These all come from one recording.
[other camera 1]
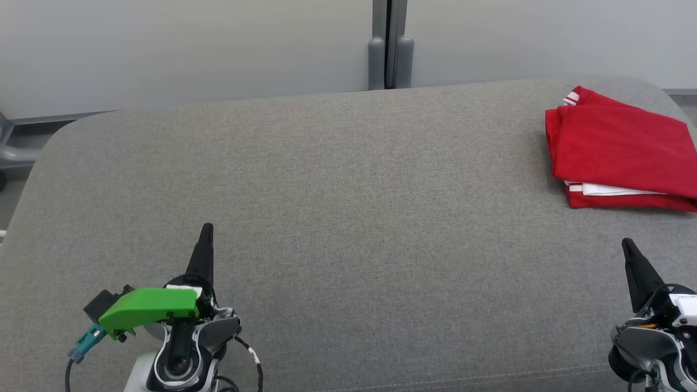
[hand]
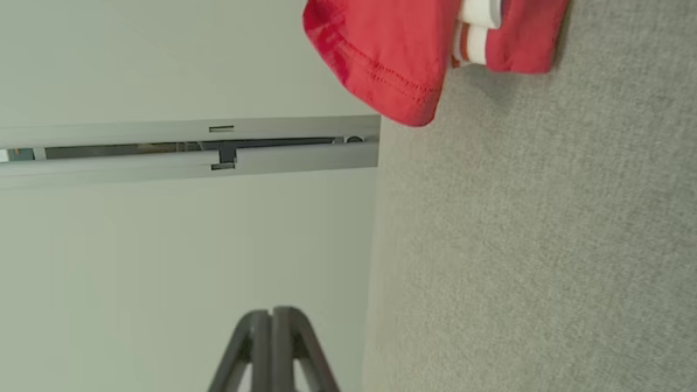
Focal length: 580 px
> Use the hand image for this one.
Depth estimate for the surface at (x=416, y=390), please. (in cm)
37.3 cm
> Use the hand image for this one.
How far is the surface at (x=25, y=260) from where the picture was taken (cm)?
79.8 cm
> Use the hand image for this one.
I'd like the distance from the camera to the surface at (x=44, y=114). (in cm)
75.7 cm
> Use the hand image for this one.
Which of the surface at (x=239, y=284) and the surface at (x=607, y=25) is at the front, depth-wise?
The surface at (x=607, y=25)
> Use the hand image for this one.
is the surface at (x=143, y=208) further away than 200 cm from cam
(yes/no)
No
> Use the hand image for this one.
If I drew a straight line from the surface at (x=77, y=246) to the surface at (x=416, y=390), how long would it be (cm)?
63.2 cm
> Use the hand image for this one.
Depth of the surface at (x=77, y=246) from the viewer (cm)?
81.4 cm
